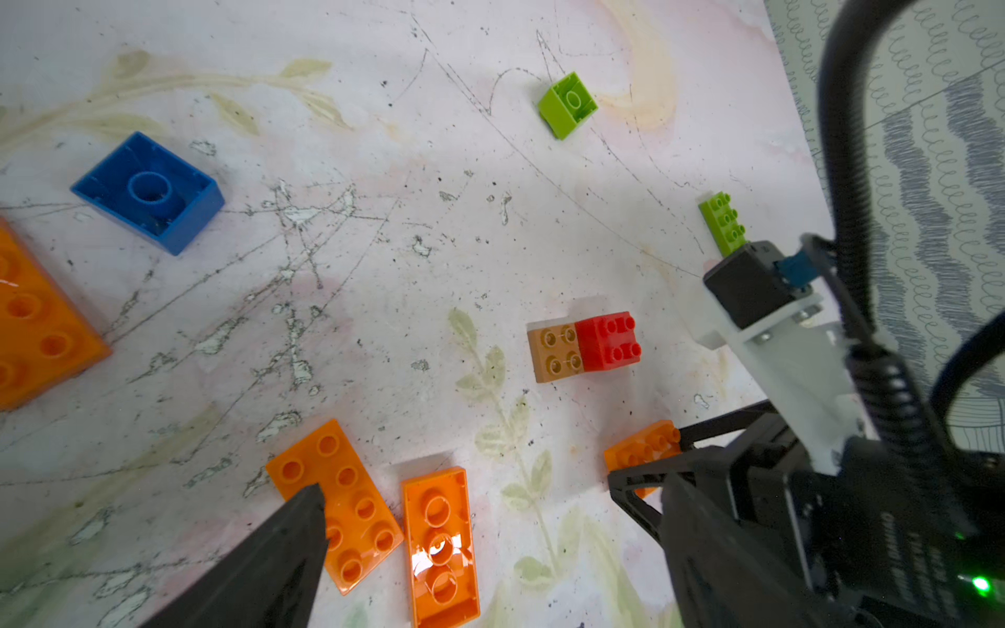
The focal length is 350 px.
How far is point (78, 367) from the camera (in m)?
0.131
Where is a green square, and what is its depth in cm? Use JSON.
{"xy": [567, 105], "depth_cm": 26.0}
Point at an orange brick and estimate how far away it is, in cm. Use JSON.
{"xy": [319, 461], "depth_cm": 15.7}
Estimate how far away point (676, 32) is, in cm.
39.1
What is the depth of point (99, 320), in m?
0.142
